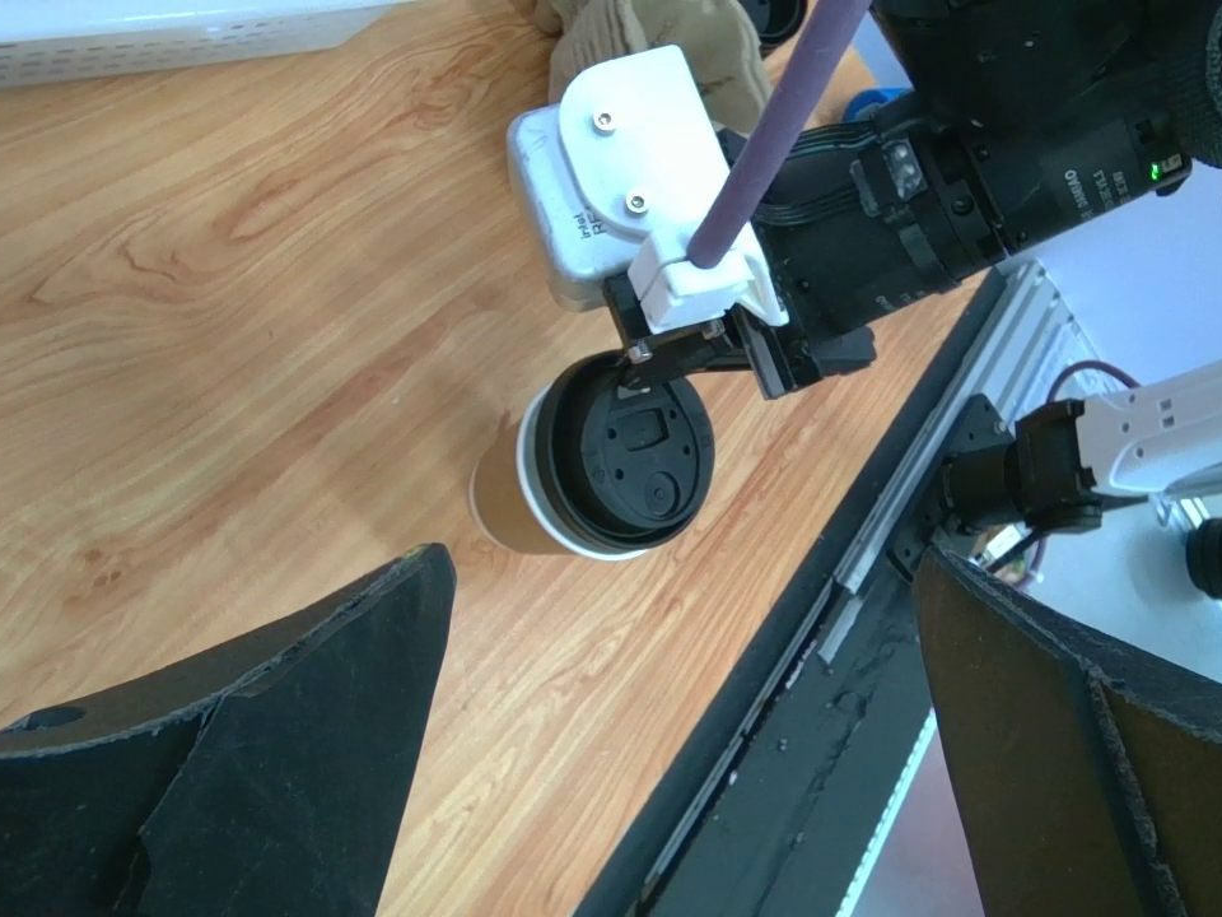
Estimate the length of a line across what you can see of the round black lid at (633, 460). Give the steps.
Physical size ≈ 8.0 cm
Edges: (538, 423), (706, 488)
Size in pixels = sqrt((706 - 538)^2 + (488 - 423)^2) = 180 px
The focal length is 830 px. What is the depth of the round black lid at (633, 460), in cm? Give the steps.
Distance = focal length * physical size / size in pixels = 830 * 8.0 / 180 = 36.9 cm
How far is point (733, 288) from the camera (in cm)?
16.9
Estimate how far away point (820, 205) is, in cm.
23.6
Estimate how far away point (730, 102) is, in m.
0.480
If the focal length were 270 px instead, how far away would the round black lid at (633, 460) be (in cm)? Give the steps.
Distance = focal length * physical size / size in pixels = 270 * 8.0 / 180 = 12.0 cm
